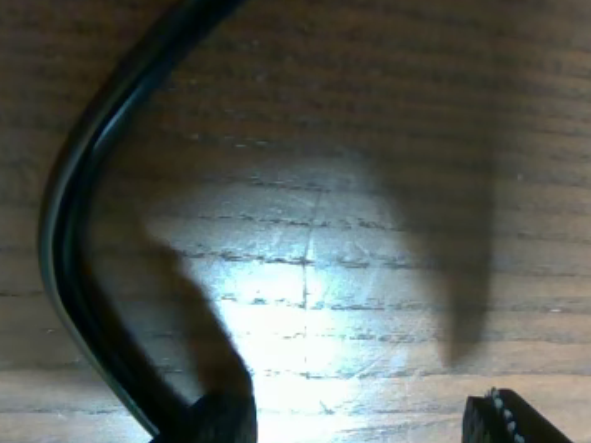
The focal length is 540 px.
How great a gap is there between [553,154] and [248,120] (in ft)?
0.152

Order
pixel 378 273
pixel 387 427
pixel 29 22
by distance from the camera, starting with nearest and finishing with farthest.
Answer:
1. pixel 29 22
2. pixel 378 273
3. pixel 387 427

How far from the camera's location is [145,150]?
0.071 metres

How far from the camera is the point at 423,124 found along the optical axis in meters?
0.074

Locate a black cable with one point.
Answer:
(75,228)

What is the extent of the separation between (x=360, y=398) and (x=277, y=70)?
0.210 ft

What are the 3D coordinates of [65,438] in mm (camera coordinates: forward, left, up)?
(96, 38, -37)

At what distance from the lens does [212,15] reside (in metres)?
0.063

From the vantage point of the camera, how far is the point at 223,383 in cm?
9.4

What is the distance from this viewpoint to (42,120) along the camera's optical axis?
6.8 centimetres

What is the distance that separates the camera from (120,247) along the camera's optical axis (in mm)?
78

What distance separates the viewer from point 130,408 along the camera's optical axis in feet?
0.299

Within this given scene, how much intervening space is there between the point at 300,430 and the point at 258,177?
0.180 feet

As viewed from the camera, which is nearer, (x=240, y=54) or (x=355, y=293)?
(x=240, y=54)

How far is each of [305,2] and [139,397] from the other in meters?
0.066

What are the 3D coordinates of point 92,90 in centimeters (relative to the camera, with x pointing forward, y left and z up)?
(6.7, 2.3, 1.5)

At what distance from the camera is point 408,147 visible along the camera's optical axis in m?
0.076

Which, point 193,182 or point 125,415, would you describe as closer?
point 193,182
